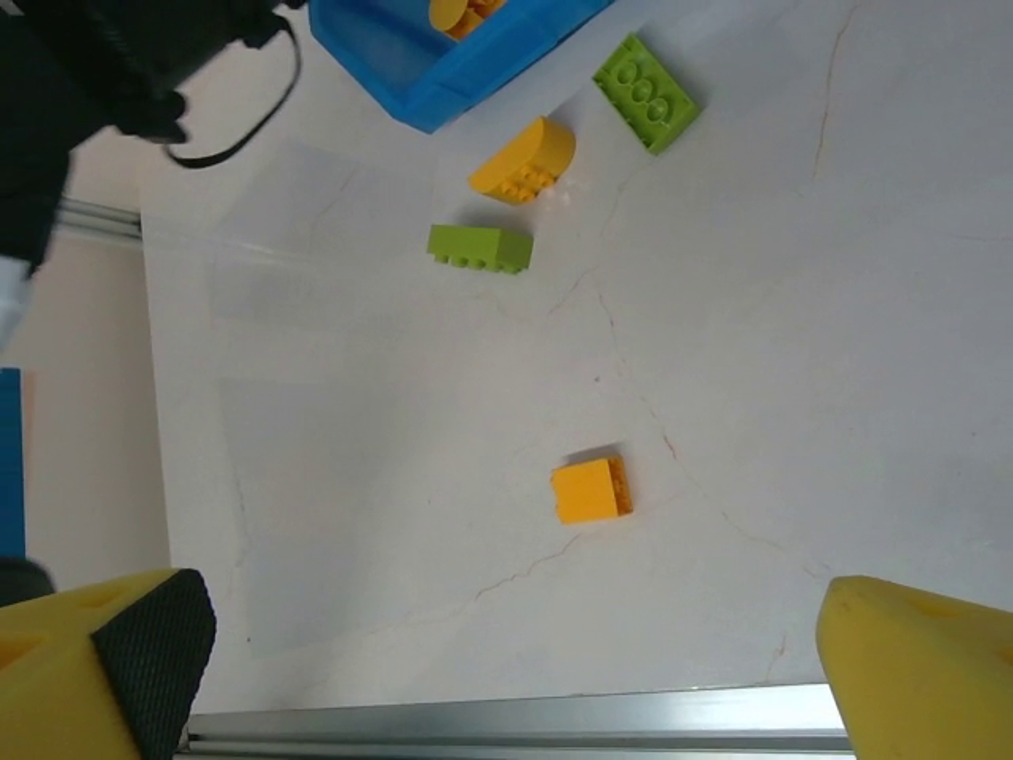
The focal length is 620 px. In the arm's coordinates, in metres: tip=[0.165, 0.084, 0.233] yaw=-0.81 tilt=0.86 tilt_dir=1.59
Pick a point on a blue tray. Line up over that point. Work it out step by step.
Blue tray: pixel (428, 78)
Spot straight below the gripper: (858, 488)
Offset right in the image ~ -0.217 m
Offset up in the image ~ 0.241 m
Image right, in the arm's axes = (cos(yaw), sin(yaw)) = (cos(-0.81), sin(-0.81)) = (0.689, -0.724)
Image up, in the arm's axes = (-sin(yaw), cos(yaw)) = (0.724, 0.689)
Move = offset right * image right + offset up * image up = -0.217 * (0.689, -0.724) + 0.241 * (0.724, 0.689) = (0.025, 0.323) m
New position = tip + move = (0.165, 0.084) + (0.025, 0.323) = (0.190, 0.407) m
Length of the move = sqrt(0.025**2 + 0.323**2) = 0.324 m
Lined up before the move (within 0.02 m)? 0.324 >= 0.02, so no
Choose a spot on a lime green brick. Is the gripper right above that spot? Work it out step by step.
Lime green brick: pixel (641, 91)
Spot straight below the gripper: (858, 488)
Offset right in the image ~ -0.095 m
Offset up in the image ~ 0.206 m
Image right, in the arm's axes = (cos(yaw), sin(yaw)) = (cos(-0.81), sin(-0.81)) = (0.689, -0.724)
Image up, in the arm's axes = (-sin(yaw), cos(yaw)) = (0.724, 0.689)
Move = offset right * image right + offset up * image up = -0.095 * (0.689, -0.724) + 0.206 * (0.724, 0.689) = (0.084, 0.211) m
New position = tip + move = (0.165, 0.084) + (0.084, 0.211) = (0.249, 0.295) m
Length of the move = sqrt(0.084**2 + 0.211**2) = 0.227 m
Lined up (within 0.02 m)? 0.227 >= 0.02, so no
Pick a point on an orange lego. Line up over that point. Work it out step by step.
Orange lego: pixel (535, 157)
Spot straight below the gripper: (858, 488)
Offset right in the image ~ -0.153 m
Offset up in the image ~ 0.180 m
Image right, in the arm's axes = (cos(yaw), sin(yaw)) = (cos(-0.81), sin(-0.81)) = (0.689, -0.724)
Image up, in the arm's axes = (-sin(yaw), cos(yaw)) = (0.724, 0.689)
Move = offset right * image right + offset up * image up = -0.153 * (0.689, -0.724) + 0.180 * (0.724, 0.689) = (0.025, 0.235) m
New position = tip + move = (0.165, 0.084) + (0.025, 0.235) = (0.190, 0.319) m
Length of the move = sqrt(0.025**2 + 0.235**2) = 0.236 m
Lined up before the move (within 0.02 m)? 0.236 >= 0.02, so no
